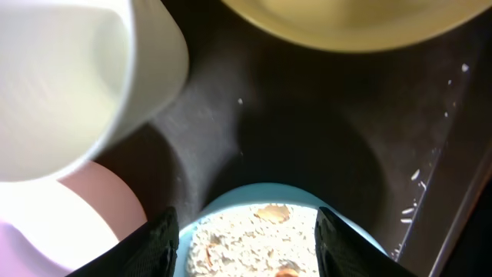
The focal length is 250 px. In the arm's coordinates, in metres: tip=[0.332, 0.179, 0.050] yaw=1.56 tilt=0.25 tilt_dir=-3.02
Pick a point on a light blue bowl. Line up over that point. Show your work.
Light blue bowl: at (265, 192)
Where the gripper would land: (247, 178)
Error right in the image ≈ 0.011 m
Error up in the image ≈ -0.006 m
Image right, in the arm's axes = (cos(yaw), sin(yaw)) = (cos(1.56), sin(1.56)) = (0.011, 1.000)
Image up, in the arm's axes = (-sin(yaw), cos(yaw)) = (-1.000, 0.011)
Move = error right × image right + error up × image up = 0.011 × (0.011, 1.000) + (-0.006) × (-1.000, 0.011) = (0.006, 0.011) m
Goal = tip + move = (0.332, 0.179) + (0.006, 0.011) = (0.338, 0.190) m
Distance to move = √(0.006² + 0.011²) = 0.013 m
Lined up before moving (within 0.02 m)? 0.013 < 0.02, so yes
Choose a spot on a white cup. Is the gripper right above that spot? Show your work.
White cup: at (94, 53)
Where the gripper would land: (247, 178)
Error right in the image ≈ -0.084 m
Error up in the image ≈ 0.071 m
Image right, in the arm's axes = (cos(yaw), sin(yaw)) = (cos(1.56), sin(1.56)) = (0.011, 1.000)
Image up, in the arm's axes = (-sin(yaw), cos(yaw)) = (-1.000, 0.011)
Move = error right × image right + error up × image up = -0.084 × (0.011, 1.000) + 0.071 × (-1.000, 0.011) = (-0.072, -0.083) m
Goal = tip + move = (0.332, 0.179) + (-0.072, -0.083) = (0.260, 0.096) m
Distance to move = √((-0.072)² + (-0.083)²) = 0.110 m
Lined up (within 0.02 m)? 0.110 ≥ 0.02, so no
